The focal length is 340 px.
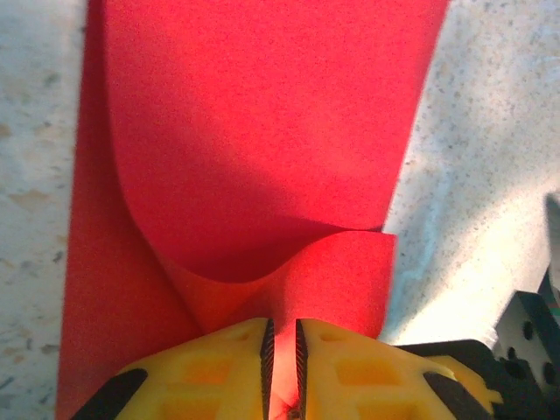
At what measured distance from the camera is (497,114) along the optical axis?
0.163 meters

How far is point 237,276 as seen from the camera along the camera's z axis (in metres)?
0.080

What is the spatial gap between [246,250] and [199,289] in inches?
0.53

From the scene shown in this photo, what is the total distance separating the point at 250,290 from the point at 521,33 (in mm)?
167

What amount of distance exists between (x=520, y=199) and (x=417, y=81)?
19.7cm

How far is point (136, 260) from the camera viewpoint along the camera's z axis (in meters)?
0.062

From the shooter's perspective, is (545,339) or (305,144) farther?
(545,339)

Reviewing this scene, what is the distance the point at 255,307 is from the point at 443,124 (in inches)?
3.87

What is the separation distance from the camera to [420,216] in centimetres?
14.1

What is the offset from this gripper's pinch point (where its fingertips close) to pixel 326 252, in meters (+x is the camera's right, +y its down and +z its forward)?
(0.013, -0.022, 0.008)

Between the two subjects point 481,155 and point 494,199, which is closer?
point 481,155

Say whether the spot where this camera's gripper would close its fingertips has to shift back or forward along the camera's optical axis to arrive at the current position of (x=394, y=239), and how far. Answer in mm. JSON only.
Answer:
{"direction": "forward", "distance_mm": 35}

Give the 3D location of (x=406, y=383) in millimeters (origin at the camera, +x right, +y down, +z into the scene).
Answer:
(22, 31, 59)

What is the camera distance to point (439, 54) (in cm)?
11.1

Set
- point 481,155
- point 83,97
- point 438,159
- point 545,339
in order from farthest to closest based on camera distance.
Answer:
point 481,155
point 438,159
point 545,339
point 83,97

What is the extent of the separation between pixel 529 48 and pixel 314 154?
15.1 cm

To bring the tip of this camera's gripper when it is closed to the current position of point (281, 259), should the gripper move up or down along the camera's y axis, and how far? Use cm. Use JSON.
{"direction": "up", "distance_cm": 2.1}

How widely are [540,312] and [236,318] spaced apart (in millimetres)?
111

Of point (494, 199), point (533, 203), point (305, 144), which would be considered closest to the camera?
point (305, 144)

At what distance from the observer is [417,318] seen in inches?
7.07

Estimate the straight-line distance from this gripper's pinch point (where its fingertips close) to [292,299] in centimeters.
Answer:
1.0

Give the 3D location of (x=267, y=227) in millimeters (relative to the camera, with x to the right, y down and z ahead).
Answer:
(-3, 4, 82)

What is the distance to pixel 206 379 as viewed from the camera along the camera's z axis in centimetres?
6.5

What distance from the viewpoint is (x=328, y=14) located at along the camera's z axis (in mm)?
75

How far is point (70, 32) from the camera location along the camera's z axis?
46 millimetres

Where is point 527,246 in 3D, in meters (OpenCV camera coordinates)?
(0.240, 0.036, 0.327)

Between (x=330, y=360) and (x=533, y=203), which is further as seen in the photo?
(x=533, y=203)
